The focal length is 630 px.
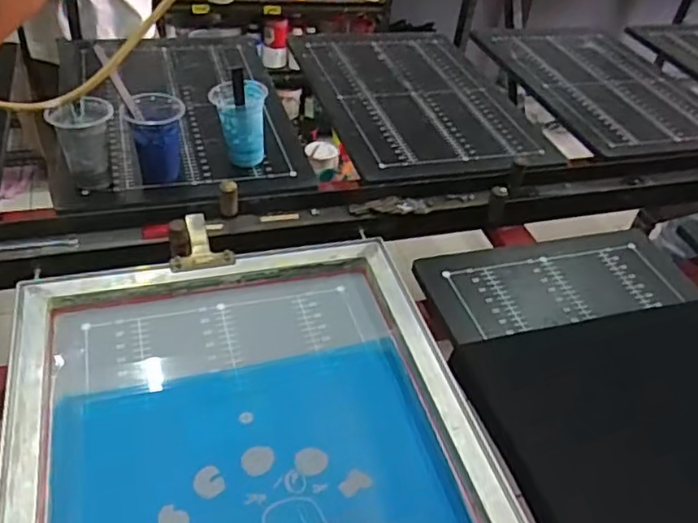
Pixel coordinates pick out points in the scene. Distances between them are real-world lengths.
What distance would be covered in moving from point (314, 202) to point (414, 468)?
1.570ft

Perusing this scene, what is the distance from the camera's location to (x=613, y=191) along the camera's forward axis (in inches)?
48.61

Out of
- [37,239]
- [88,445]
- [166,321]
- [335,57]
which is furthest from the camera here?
[335,57]

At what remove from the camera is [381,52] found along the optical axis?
1520mm

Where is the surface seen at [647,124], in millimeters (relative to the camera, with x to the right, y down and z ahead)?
(647, -297, 1369)

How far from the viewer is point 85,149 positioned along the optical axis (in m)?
0.937

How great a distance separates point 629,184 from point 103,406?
3.291 ft

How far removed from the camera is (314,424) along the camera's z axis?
69.1 centimetres

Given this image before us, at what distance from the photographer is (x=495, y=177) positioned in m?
1.100

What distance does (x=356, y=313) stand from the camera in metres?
0.826

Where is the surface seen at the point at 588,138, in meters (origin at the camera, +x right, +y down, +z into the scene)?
(0.496, -0.255, 1.305)

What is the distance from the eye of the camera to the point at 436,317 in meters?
0.860

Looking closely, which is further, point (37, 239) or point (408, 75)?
point (408, 75)

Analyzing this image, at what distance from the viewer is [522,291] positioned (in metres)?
0.898

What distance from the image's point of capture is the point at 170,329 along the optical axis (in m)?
0.775

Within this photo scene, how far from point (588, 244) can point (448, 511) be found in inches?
21.97

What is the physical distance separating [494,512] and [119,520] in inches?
13.96

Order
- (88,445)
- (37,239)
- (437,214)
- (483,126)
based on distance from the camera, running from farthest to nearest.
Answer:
(483,126)
(437,214)
(37,239)
(88,445)

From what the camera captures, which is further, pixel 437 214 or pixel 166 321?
pixel 437 214

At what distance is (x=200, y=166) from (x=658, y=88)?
1.143 metres

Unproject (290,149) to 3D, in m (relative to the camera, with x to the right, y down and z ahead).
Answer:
(-0.105, -0.200, 1.130)

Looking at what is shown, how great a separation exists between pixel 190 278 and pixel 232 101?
1.095 feet
